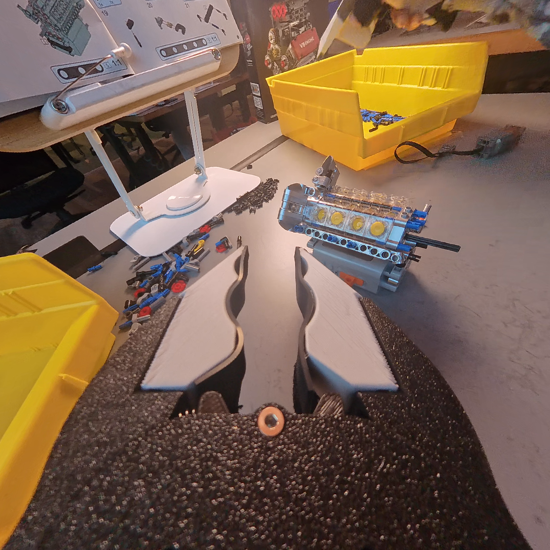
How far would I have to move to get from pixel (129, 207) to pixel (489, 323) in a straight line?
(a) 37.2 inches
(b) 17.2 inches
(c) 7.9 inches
b
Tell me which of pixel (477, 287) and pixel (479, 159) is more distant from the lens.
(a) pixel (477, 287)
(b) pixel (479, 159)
b
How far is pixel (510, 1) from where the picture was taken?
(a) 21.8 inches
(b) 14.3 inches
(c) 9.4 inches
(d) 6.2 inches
c
